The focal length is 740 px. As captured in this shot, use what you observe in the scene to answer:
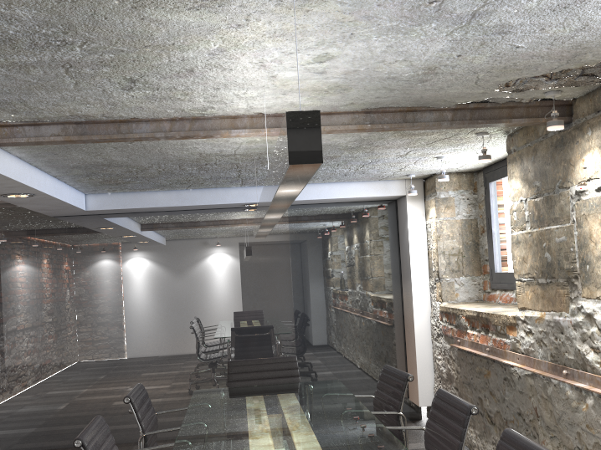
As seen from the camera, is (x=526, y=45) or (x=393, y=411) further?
(x=393, y=411)

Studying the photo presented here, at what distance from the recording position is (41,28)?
2185mm

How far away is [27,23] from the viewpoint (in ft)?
6.98

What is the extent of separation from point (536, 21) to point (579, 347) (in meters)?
1.83

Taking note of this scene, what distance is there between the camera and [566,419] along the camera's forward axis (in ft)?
12.2

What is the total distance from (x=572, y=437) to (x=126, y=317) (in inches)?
160

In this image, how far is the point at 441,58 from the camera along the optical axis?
2.73 metres

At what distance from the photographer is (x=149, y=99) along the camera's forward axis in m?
3.08

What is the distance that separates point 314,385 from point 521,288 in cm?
137

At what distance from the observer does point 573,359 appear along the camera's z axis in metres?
3.64

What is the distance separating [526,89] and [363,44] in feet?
3.71

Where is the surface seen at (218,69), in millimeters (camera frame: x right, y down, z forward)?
(-294, -559, 2706)

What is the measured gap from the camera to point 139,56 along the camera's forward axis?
2500 mm

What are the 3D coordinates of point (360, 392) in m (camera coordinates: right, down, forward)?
(0.54, 1.51, 6.62)

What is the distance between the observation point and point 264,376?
4.93 m

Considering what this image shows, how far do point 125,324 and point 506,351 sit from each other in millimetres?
3447

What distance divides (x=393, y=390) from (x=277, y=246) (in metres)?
2.89

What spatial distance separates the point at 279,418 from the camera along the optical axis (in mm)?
3520

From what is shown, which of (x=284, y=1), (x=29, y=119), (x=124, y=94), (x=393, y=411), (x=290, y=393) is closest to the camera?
(x=284, y=1)

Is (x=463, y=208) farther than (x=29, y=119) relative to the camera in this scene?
Yes

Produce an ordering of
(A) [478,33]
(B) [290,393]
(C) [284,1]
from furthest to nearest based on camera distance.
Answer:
1. (B) [290,393]
2. (A) [478,33]
3. (C) [284,1]

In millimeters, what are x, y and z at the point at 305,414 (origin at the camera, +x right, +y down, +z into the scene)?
(26, 924, 3584)

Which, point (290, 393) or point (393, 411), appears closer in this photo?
point (393, 411)
